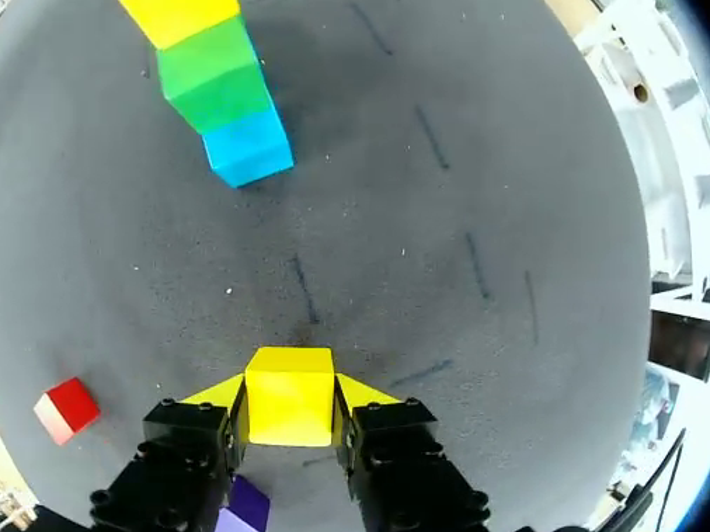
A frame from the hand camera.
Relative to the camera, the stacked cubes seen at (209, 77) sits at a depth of 2.6 inches.
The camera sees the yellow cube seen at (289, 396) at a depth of 3.6 inches.
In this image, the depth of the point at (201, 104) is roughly 3.0 inches.
